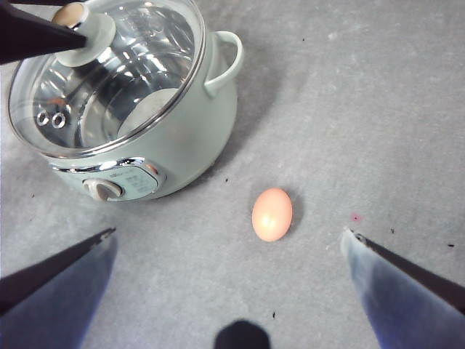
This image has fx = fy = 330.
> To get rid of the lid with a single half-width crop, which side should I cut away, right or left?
left
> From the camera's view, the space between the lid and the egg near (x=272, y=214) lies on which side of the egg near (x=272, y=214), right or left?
left
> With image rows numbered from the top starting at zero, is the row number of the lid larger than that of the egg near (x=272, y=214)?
no
